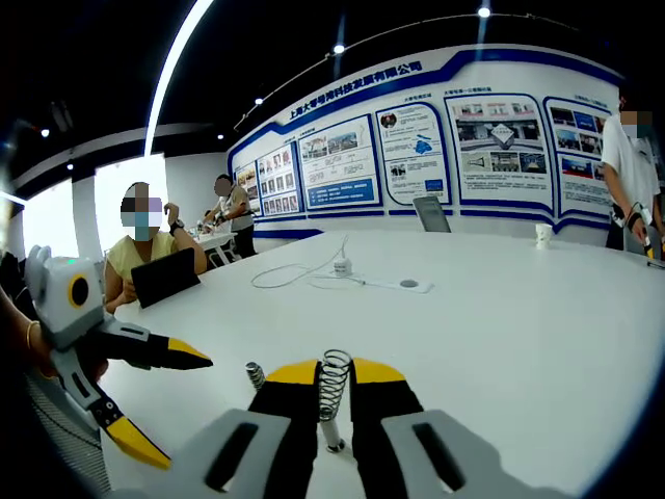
If I'm looking through this camera, how far away is the point at column 379, row 173 (meters)? Number only.
2.21

Range to the point at column 217, row 312 (meters)? Number only.
0.41

Taking 2m as the threshold, is the point at column 299, row 233 beyond it from the camera?
Yes

Between the point at column 159, row 327 and the point at column 163, row 192, which is further from where the shot was taken?
point at column 163, row 192

In this picture, how far from the camera is the point at column 288, row 323 (meters)? Number only.
0.35

